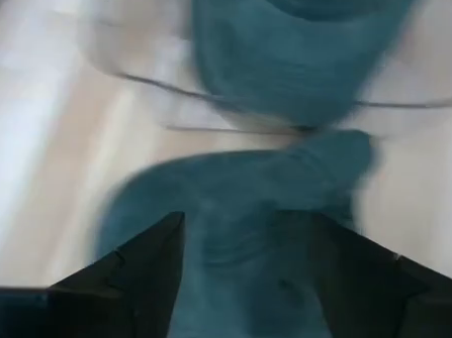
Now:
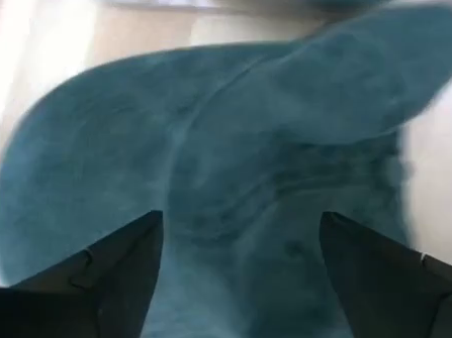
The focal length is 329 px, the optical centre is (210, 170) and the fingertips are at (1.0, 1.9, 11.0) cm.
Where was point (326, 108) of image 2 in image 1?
[292, 188]
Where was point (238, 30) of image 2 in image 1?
[243, 142]
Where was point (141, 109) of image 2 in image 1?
[184, 189]
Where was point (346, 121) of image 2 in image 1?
[303, 196]
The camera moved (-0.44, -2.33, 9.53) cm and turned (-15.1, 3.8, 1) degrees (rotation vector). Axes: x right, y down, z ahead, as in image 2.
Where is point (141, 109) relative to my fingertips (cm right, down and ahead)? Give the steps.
Match in image 1: (184, 189)
Lens distortion: small
Corrected for the turn = (184, 189) rotated by (15.1, -3.8, -1) degrees = (161, 102)
Parallax in x = 161 − 141 = 20 px
Pixels from centre = 161 − 210 = -49 px
Depth = (focal length × move right − pixels from centre × move ahead) / parallax = (329 × (-0.44) − (-49) × 9.53) / 20 = (-144.76 − (-466.97)) / 20 = 322.21 / 20 = 16.1 cm
Right of the camera = (x − centre x) × depth / focal length = (141 − 210) × 16.1 / 329 = -3.4 cm
Down from the camera = (y − centre y) × depth / focal length = (109 − 170) × 16.1 / 329 = -3.0 cm
From the fingertips = (right, down, depth) − fingertips = (-3.4, -3.0, 16.1) − (1.0, 1.9, 11.0) = (-4.4, -4.9, 5.1) cm
Between the fingers? no
